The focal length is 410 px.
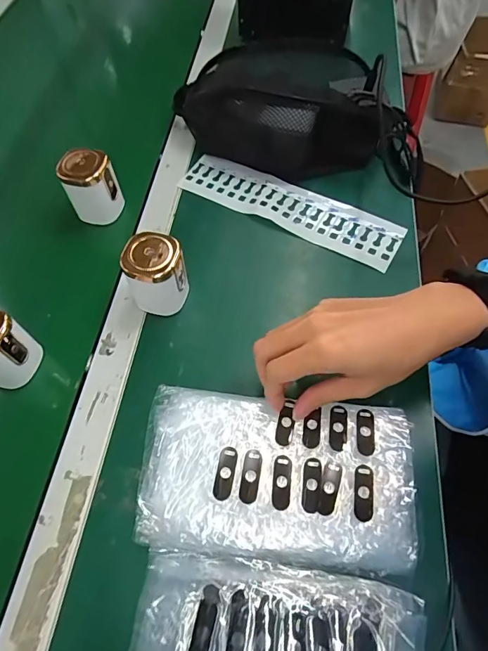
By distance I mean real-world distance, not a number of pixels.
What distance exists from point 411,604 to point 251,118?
543 millimetres

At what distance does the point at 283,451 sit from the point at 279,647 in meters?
0.133

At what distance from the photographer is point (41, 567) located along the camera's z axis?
0.330 m

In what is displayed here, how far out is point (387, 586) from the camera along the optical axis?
1.002 ft

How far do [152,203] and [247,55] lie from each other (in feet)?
0.950

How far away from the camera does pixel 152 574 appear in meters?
0.318

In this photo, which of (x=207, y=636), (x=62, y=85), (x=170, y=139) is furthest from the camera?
(x=62, y=85)

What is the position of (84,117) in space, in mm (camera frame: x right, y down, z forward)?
(-446, -582, 1146)

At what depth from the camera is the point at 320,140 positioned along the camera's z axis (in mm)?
537

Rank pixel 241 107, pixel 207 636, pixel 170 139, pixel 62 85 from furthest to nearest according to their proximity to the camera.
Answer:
pixel 62 85 → pixel 170 139 → pixel 241 107 → pixel 207 636

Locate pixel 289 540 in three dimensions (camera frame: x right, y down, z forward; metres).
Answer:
(0.035, 0.164, 0.313)

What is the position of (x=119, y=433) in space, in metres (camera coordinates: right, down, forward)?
(-0.117, 0.101, 0.384)

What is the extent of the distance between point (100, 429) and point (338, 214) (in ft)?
1.209

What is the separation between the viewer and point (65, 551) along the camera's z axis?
337mm

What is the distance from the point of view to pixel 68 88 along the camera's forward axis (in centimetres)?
108.3

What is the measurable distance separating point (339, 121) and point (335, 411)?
36.7cm

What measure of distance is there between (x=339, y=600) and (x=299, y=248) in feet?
1.138

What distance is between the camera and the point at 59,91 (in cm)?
108.8

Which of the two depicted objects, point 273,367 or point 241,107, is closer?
point 273,367

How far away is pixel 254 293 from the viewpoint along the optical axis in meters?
0.460

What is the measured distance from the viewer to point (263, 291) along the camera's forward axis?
18.21 inches

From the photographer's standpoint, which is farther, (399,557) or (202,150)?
(202,150)

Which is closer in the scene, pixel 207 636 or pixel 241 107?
pixel 207 636
